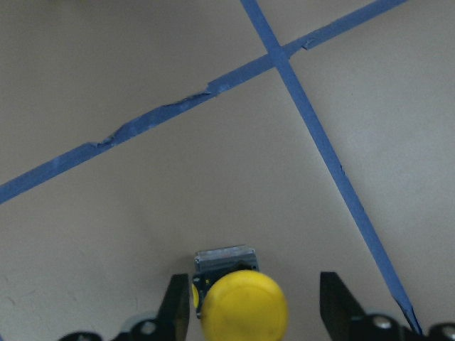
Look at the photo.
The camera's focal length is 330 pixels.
left/right shift for the yellow cap at (245, 305): Left: 0.005 m.
